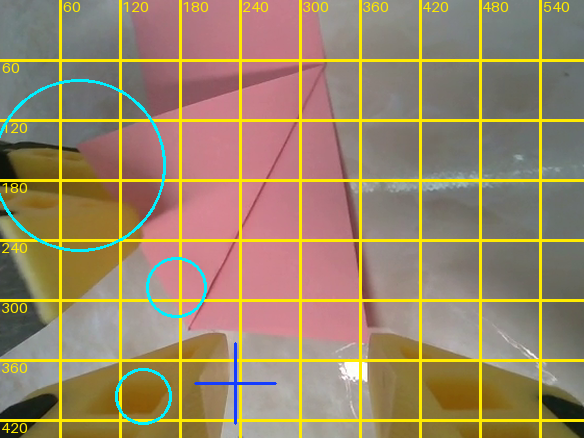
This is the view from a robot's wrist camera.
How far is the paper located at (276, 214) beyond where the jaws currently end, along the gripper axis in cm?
6.3 cm
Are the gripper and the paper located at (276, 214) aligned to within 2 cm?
Yep
